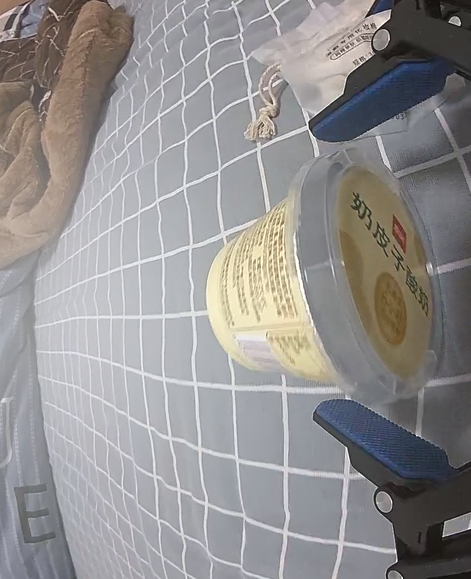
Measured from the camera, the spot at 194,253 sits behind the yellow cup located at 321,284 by 15.7 cm.
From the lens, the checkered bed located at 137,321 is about 28.4 cm away.
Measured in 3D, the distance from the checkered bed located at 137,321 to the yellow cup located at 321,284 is 23.9 cm.
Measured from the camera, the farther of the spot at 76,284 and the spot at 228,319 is the spot at 76,284.
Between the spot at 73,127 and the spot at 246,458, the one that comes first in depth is the spot at 246,458.
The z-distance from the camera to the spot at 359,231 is 8.6 cm.
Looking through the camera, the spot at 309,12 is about 17.2 cm away.
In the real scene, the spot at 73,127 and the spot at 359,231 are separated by 47.7 cm, point to point.
